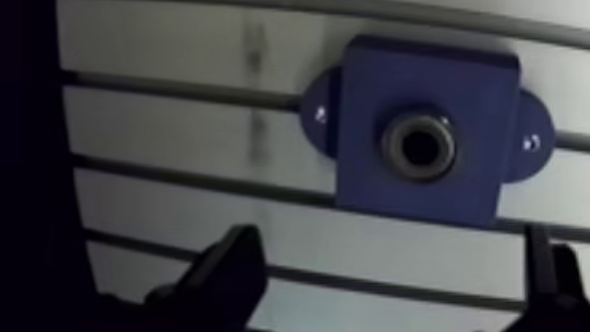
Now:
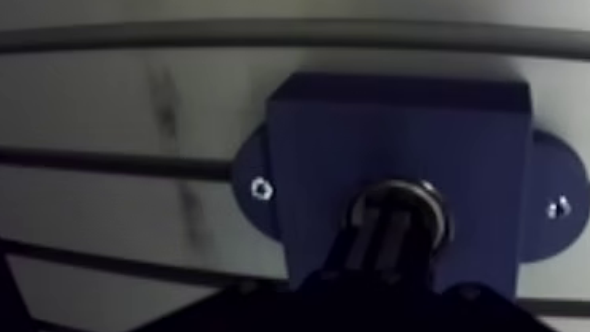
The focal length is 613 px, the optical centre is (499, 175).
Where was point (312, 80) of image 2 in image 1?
[373, 40]
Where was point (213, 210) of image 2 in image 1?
[277, 133]
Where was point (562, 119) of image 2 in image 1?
[539, 84]
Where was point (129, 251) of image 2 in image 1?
[195, 166]
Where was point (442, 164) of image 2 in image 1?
[457, 106]
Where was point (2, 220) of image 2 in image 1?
[77, 136]
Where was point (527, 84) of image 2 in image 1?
[517, 58]
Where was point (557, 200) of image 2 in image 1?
[531, 138]
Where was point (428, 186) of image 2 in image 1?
[445, 121]
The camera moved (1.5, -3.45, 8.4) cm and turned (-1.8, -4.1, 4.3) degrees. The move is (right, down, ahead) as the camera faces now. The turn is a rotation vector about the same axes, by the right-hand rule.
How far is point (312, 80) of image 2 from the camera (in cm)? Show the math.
Same point in image 1: (373, 40)
Lens distortion: too large to triangulate
Depth by eye ≈ 17.6 cm
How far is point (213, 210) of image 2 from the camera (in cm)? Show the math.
Same point in image 1: (277, 133)
Lens distortion: too large to triangulate
Depth by eye ≈ 20.7 cm
